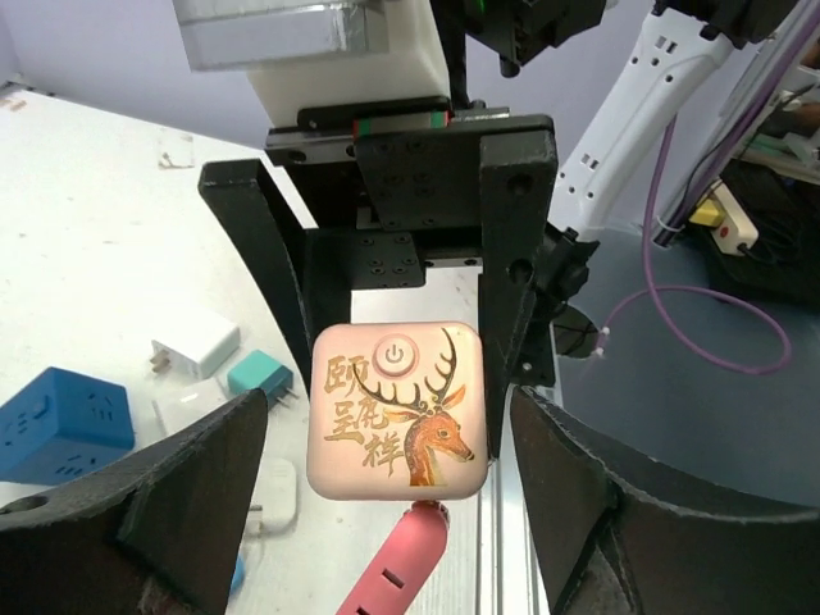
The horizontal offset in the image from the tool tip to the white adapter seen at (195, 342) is 19.1 centimetres left.
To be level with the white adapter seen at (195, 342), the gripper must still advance 19.8 centimetres.
